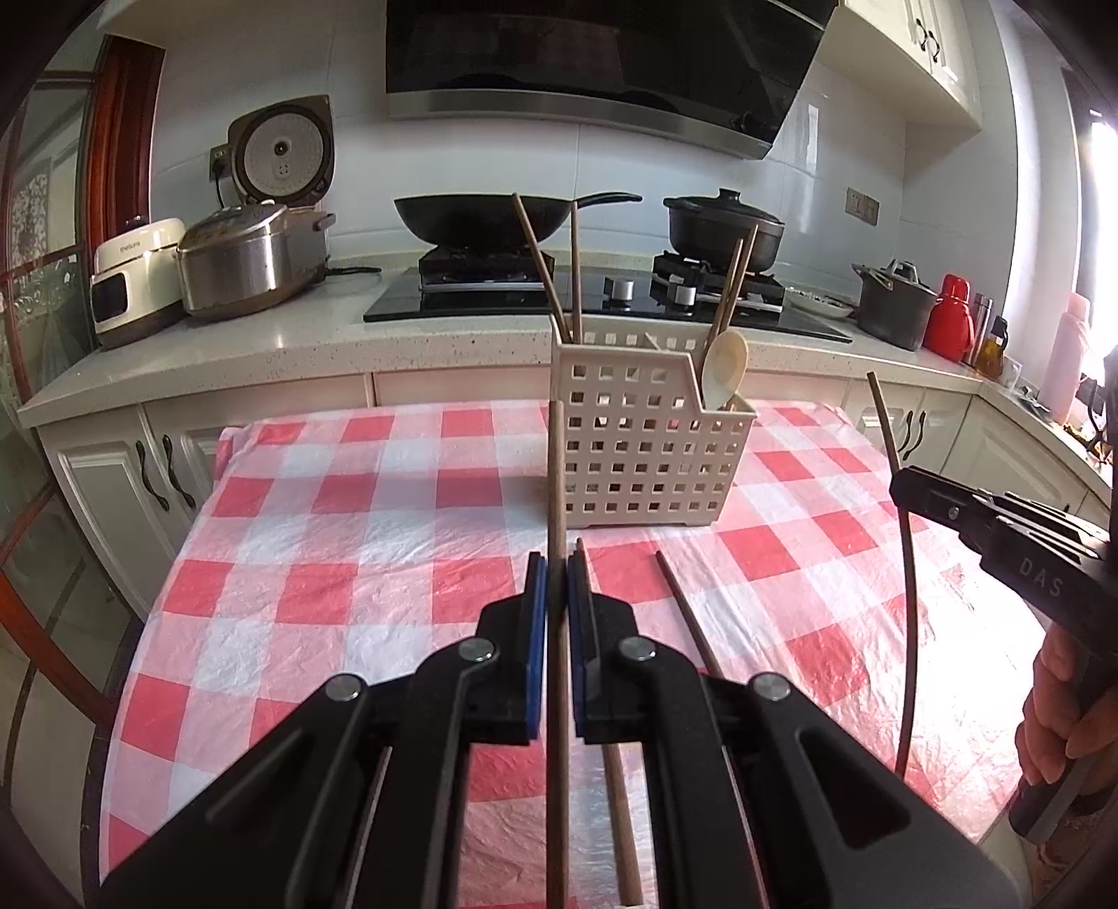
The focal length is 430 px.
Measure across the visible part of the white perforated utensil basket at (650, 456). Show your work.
Actual size ~ 16.2 cm
Edges: (651, 322), (655, 524)
Apparent size = sqrt((655 - 651)**2 + (524 - 322)**2) = 202 px
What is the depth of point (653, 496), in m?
0.323
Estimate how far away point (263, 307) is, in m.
0.574
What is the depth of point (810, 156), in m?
0.887
